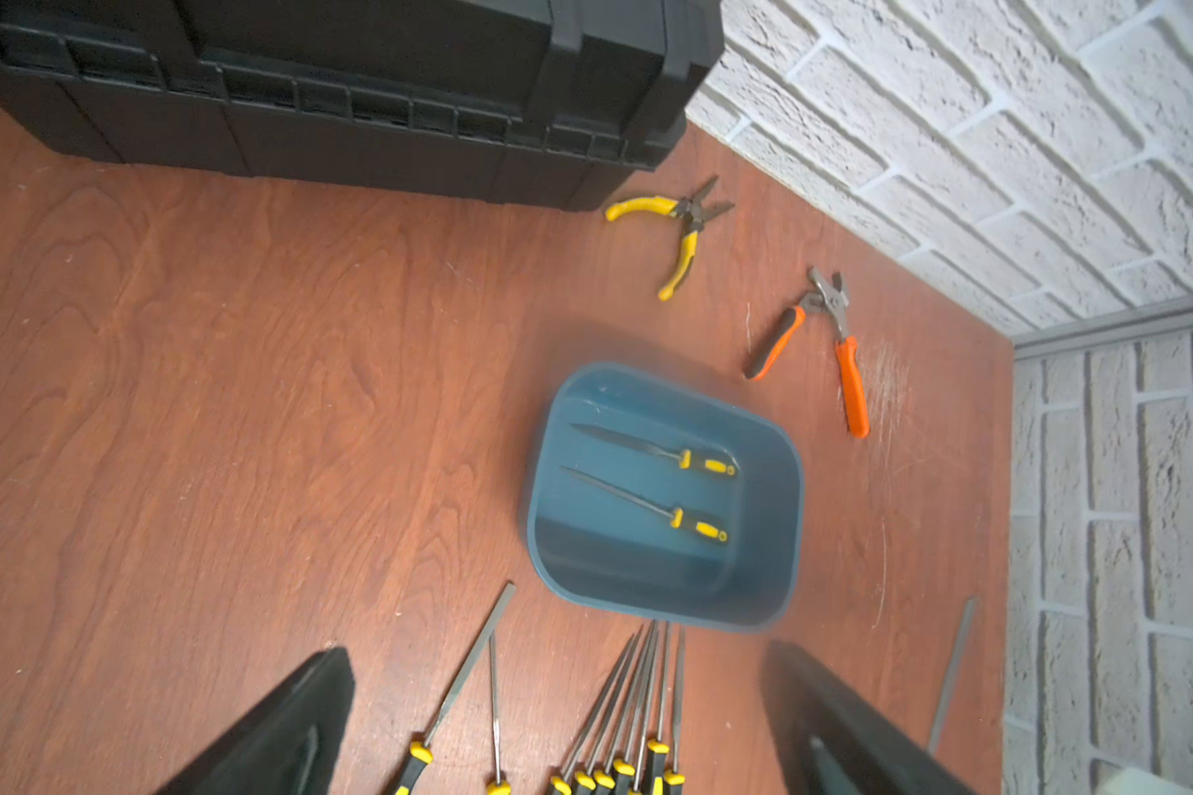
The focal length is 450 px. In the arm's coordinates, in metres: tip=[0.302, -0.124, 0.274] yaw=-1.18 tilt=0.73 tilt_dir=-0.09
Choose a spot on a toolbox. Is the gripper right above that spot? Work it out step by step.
Toolbox: at (497, 101)
Going straight down, the gripper lands at: (426, 536)
Gap right in the image ~ 0.018 m
Gap up in the image ~ 0.253 m
Image right, in the arm's axes = (cos(yaw), sin(yaw)) = (cos(-1.18), sin(-1.18)) = (0.381, -0.925)
Image up, in the arm's axes = (-sin(yaw), cos(yaw)) = (0.925, 0.381)
Move = gap right * image right + gap up * image up = 0.018 * (0.381, -0.925) + 0.253 * (0.925, 0.381) = (0.241, 0.080) m
New position = tip + move = (0.302, -0.124) + (0.241, 0.080) = (0.543, -0.044) m
Length of the move = sqrt(0.241**2 + 0.080**2) = 0.254 m
Lined up (within 0.02 m)? 0.254 >= 0.02, so no
